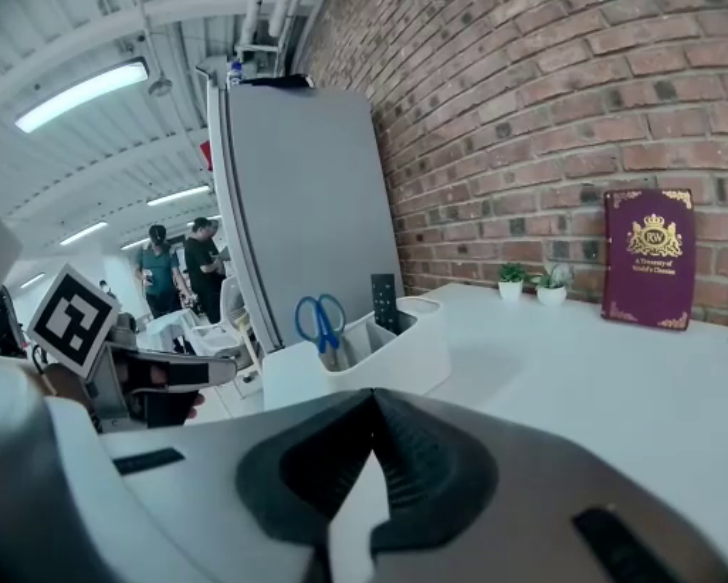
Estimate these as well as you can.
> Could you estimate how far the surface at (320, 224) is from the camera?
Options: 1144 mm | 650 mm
650 mm
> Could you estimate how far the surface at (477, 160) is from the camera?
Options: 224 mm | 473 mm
473 mm
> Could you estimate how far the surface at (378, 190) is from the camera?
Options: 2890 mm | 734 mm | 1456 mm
734 mm
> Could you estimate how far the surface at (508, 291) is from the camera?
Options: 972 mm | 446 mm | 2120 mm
446 mm
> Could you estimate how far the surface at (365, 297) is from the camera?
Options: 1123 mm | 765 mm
765 mm
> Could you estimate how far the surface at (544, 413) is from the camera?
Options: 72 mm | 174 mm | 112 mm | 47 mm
174 mm
